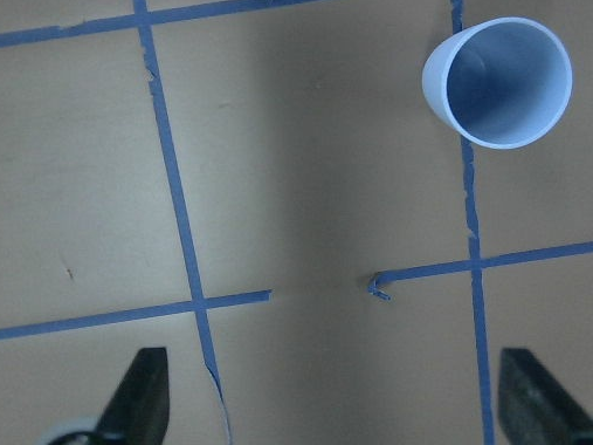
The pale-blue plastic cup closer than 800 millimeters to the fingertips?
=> yes
